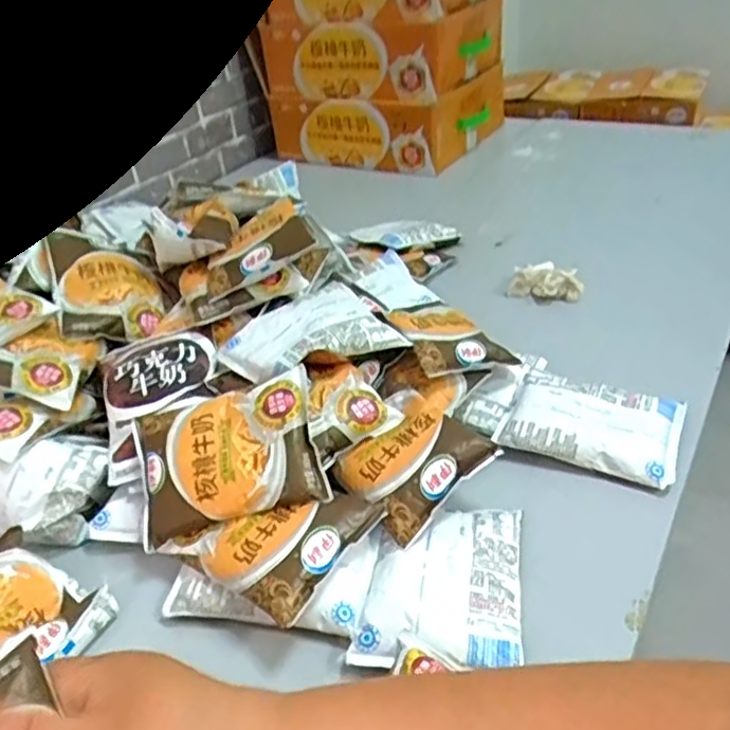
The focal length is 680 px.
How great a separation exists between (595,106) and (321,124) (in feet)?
2.580

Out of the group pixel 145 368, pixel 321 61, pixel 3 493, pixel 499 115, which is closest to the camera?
pixel 3 493

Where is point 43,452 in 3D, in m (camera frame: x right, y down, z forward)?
(-0.228, 0.062, 0.482)

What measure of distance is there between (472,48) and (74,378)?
81.8cm

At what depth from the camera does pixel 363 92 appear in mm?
1021

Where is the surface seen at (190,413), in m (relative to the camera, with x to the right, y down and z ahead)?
(-0.122, 0.034, 0.475)

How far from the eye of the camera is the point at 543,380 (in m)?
0.560

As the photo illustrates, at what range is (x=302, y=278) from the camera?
572mm

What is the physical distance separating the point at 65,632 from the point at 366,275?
15.61 inches

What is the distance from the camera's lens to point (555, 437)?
506 mm

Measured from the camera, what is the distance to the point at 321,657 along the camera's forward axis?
0.398 metres

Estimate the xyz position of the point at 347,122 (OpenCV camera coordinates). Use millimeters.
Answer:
(-27, -375, 1048)

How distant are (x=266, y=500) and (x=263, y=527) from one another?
0.018 m

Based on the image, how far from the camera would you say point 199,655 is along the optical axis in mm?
411

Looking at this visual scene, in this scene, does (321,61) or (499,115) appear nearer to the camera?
(321,61)

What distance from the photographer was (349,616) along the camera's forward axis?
40.5 centimetres

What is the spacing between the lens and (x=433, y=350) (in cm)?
52.9

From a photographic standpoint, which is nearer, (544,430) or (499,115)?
(544,430)

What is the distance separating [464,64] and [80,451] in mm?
837

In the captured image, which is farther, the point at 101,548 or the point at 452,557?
the point at 101,548

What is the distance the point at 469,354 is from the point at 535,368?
0.240 feet

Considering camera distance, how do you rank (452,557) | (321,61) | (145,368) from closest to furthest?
(452,557), (145,368), (321,61)

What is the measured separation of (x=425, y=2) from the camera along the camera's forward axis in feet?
3.028
